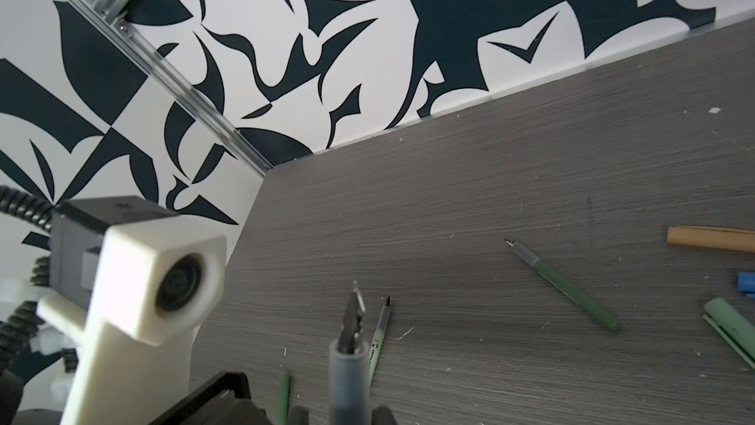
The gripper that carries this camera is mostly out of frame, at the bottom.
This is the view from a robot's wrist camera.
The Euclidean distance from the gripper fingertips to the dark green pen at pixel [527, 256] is 32 centimeters.
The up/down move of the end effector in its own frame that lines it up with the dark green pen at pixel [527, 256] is 10 centimeters down.
